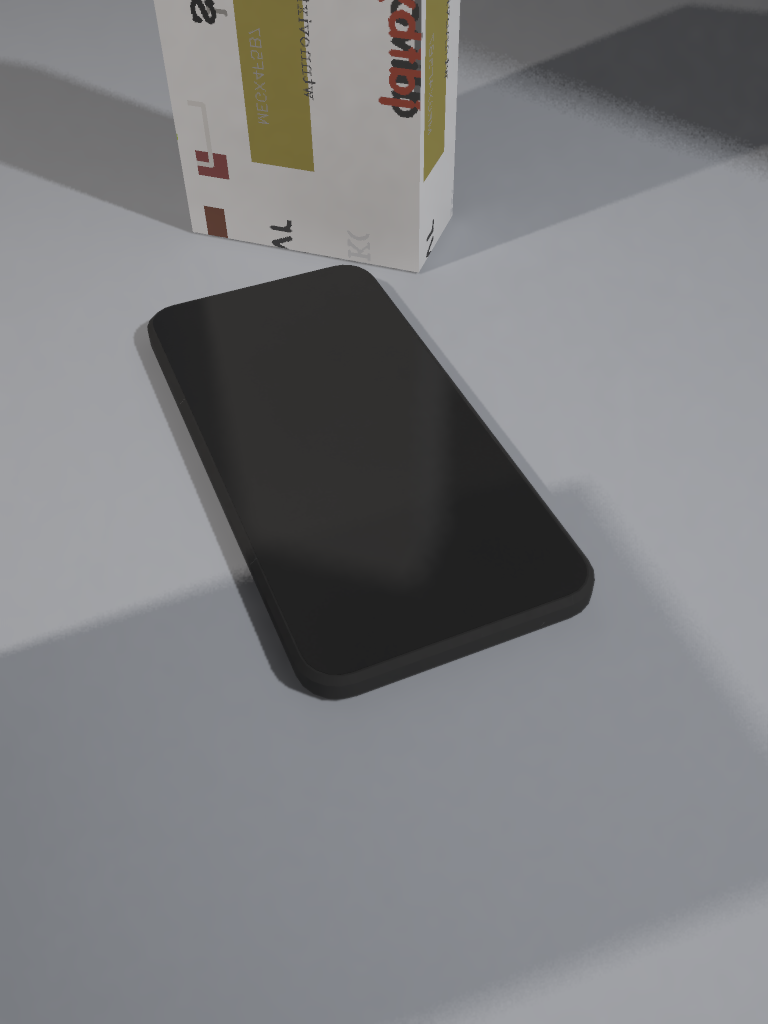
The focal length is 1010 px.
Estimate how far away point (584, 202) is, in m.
0.37
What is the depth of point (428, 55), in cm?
29.6
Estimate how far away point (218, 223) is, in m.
0.35
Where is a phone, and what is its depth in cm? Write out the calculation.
Pixel: (361, 482)
Edge pixels: (229, 523), (478, 414)
Apparent size = √((478 - 229)² + (523 - 414)²) = 272 px
Actual size ≈ 7.5 cm
Depth = focal length × actual size / apparent size = 1010 × 7.5 / 272 = 27.8 cm
